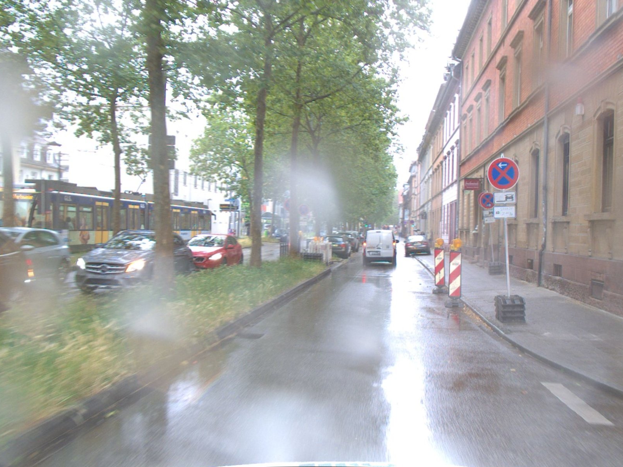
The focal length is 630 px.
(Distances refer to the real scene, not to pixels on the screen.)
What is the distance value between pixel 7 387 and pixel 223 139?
48448 mm

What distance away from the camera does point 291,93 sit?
24317 mm

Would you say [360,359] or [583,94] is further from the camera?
[583,94]

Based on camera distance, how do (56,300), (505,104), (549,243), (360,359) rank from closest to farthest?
(360,359), (56,300), (549,243), (505,104)

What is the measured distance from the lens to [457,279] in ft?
48.9

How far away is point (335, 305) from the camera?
1423 centimetres

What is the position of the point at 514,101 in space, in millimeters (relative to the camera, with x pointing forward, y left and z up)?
(22582, -7328, 4533)

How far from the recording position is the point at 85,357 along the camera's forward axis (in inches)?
215

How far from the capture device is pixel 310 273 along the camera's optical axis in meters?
21.7

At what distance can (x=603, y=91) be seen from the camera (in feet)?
29.7

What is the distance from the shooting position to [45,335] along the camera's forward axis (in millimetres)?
7257

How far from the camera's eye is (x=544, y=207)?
17.5 m

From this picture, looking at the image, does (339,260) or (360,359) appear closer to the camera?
(360,359)

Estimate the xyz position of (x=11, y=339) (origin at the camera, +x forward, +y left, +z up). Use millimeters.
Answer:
(6526, 3106, -1050)

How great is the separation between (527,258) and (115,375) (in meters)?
16.1

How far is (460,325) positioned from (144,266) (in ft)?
24.8

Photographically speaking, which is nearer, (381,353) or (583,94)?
(381,353)

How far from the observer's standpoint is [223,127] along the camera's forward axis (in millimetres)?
52129

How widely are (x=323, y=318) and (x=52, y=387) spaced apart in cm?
713

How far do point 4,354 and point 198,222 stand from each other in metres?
45.6

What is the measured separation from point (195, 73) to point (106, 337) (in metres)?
6.19

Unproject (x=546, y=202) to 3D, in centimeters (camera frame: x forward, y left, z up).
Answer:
(1699, -638, 79)

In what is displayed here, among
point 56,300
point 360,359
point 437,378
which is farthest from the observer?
point 437,378
